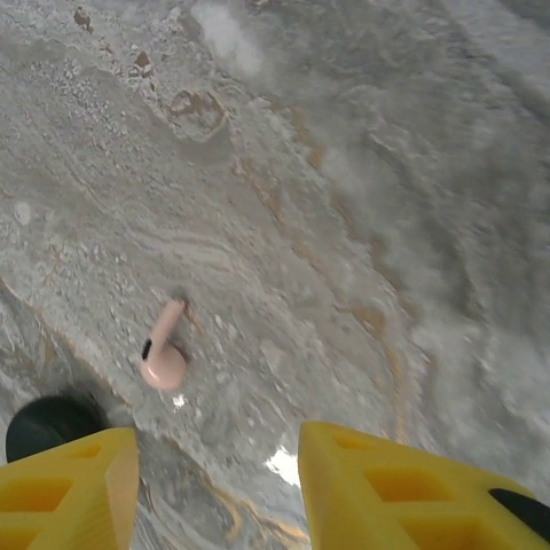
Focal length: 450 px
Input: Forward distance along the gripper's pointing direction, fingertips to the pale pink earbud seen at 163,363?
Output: About 2.4 in
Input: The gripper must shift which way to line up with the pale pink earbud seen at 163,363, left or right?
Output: Left
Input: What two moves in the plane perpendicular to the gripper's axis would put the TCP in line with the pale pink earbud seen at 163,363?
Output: Left 0.7 in, down 0.9 in
